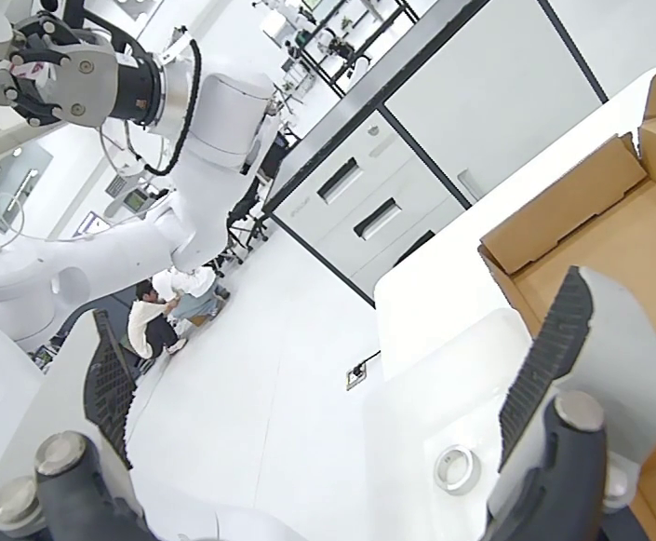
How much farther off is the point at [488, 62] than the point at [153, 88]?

18.6 inches

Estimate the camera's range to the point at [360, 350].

87.7 inches

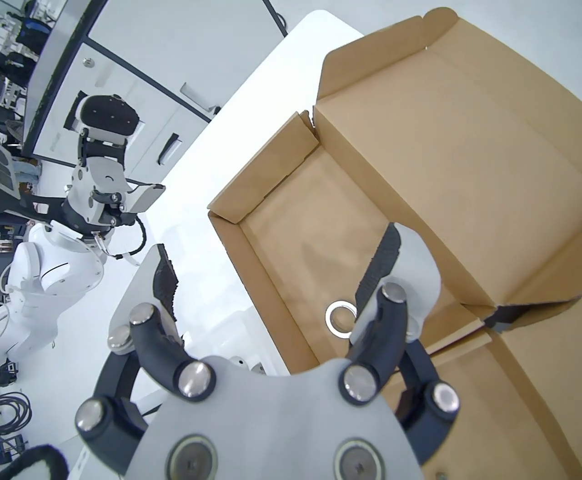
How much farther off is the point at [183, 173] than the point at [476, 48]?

9.4 inches

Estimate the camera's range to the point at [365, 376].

2.2 inches

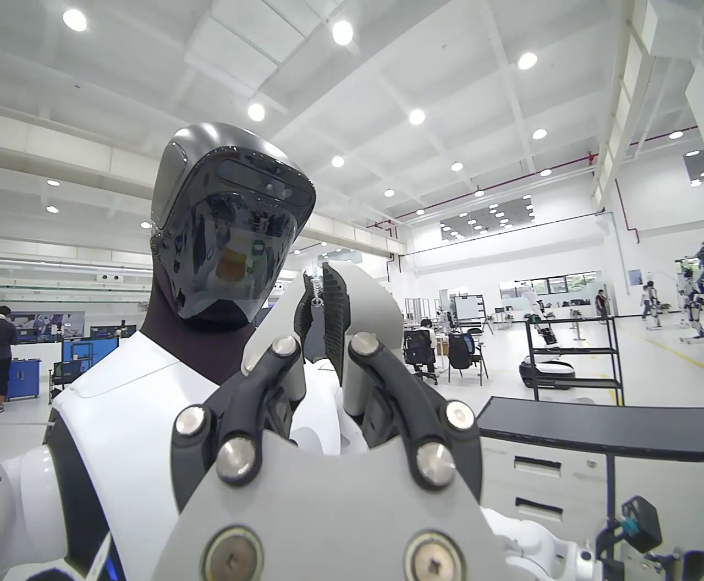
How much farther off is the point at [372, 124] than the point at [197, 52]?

50.8 inches

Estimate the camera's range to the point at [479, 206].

277.9 inches

